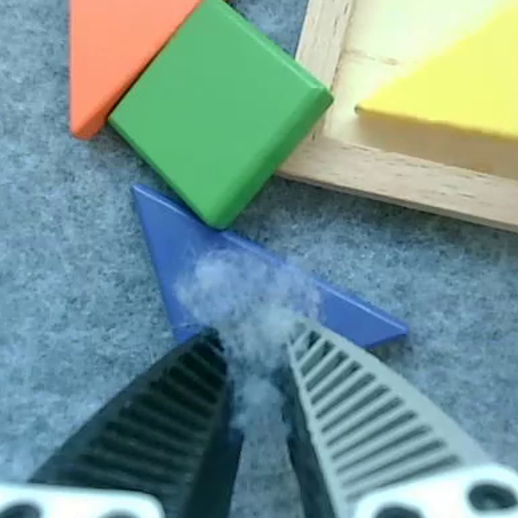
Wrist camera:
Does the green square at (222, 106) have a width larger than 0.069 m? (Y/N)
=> N.
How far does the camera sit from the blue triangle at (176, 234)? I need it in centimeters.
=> 12.4 cm.
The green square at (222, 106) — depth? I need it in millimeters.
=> 119 mm.
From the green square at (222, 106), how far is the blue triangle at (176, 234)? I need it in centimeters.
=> 2.8 cm.
